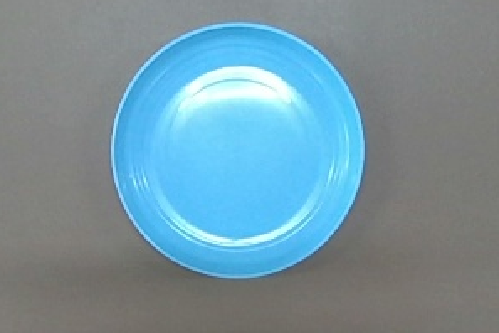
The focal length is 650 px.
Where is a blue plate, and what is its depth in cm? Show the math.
Location: (237, 132)
Edges: (111, 150), (363, 150)
Size in pixels = 363 - 111 = 252 px
Actual size ≈ 19.8 cm
Depth = focal length * actual size / size in pixels = 650 * 19.8 / 252 = 51.1 cm
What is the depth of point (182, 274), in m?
0.554
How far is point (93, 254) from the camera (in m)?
0.552
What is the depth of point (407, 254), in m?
0.548
